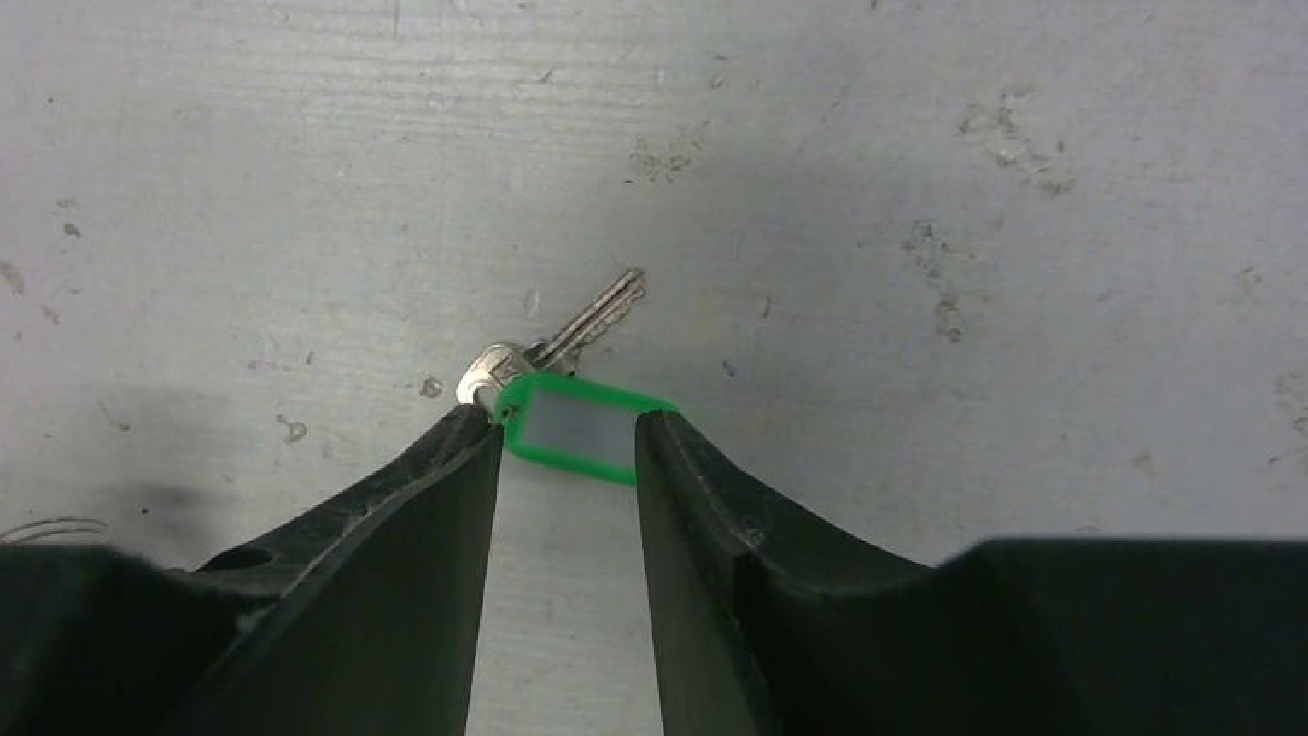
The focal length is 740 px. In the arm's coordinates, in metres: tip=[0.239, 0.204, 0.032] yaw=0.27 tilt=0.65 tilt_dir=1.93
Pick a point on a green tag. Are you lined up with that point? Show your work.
Green tag: at (591, 402)
Going straight down, the gripper lands at: (572, 376)
Offset right in the picture ≈ 0.004 m
Offset up in the picture ≈ -0.006 m
Picture right, in the arm's axes = (cos(yaw), sin(yaw)) = (cos(0.27), sin(0.27)) = (0.964, 0.267)
Picture up, in the arm's axes = (-sin(yaw), cos(yaw)) = (-0.267, 0.964)
Move = offset right × picture right + offset up × picture up = 0.004 × (0.964, 0.267) + (-0.006) × (-0.267, 0.964) = (0.005, -0.005) m
Goal = tip + move = (0.239, 0.204) + (0.005, -0.005) = (0.244, 0.199) m
Length of the move = √(0.005² + (-0.005)²) = 0.007 m
Lined up (within 0.02 m)? 0.007 < 0.02, so yes
